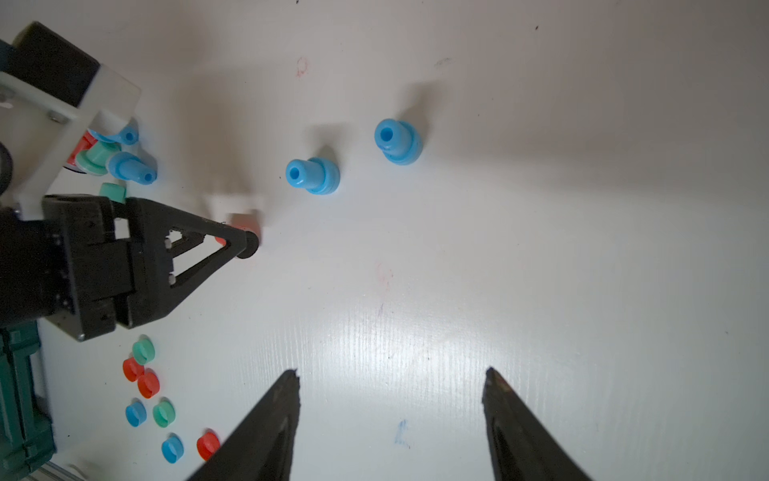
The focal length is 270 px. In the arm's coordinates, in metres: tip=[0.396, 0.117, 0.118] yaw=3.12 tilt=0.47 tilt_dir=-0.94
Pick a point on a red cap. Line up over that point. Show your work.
Red cap: at (132, 369)
Going straight down, the gripper lands at: (435, 295)
Error right in the picture ≈ -0.358 m
Error up in the picture ≈ -0.123 m
Picture right, in the arm's axes = (cos(yaw), sin(yaw)) = (cos(3.12), sin(3.12)) = (-1.000, 0.022)
Picture up, in the arm's axes = (-sin(yaw), cos(yaw)) = (-0.022, -1.000)
Move = error right × picture right + error up × picture up = -0.358 × (-1.000, 0.022) + (-0.123) × (-0.022, -1.000) = (0.361, 0.115) m
New position = tip + move = (0.396, 0.117) + (0.361, 0.115) = (0.757, 0.232) m
Length of the move = √(0.361² + 0.115²) = 0.379 m
Lined up before moving (within 0.02 m)? 0.379 ≥ 0.02, so no
